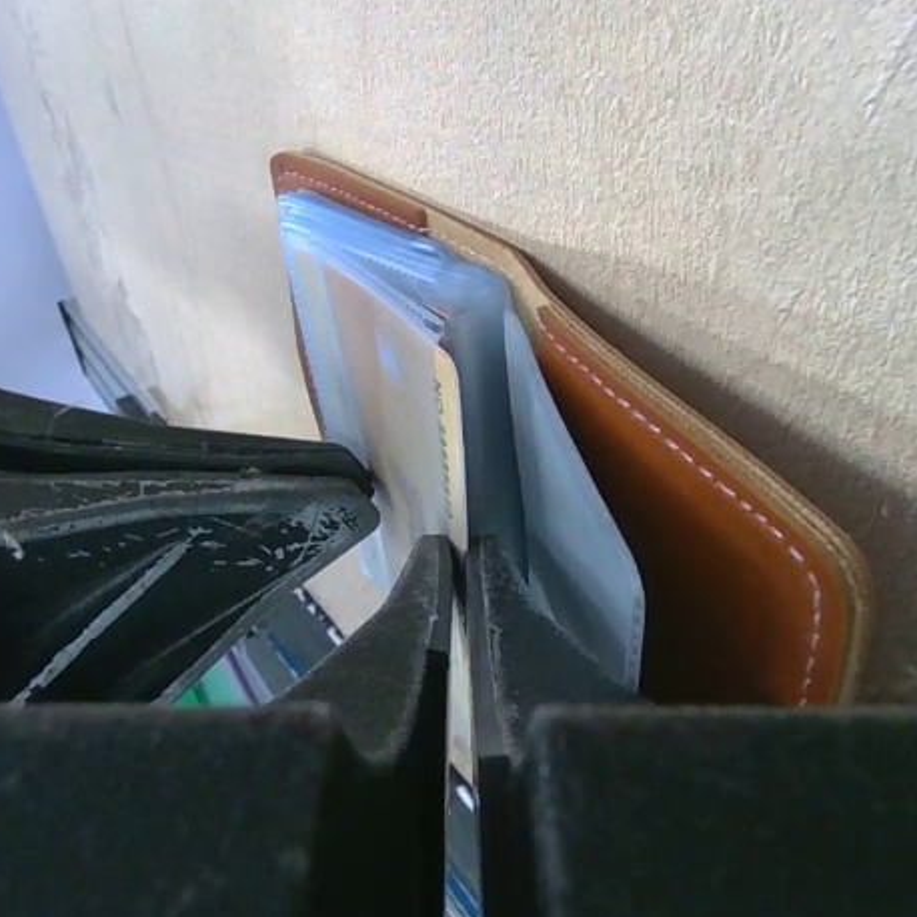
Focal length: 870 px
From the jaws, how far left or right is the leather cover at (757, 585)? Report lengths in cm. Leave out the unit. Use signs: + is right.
3.6
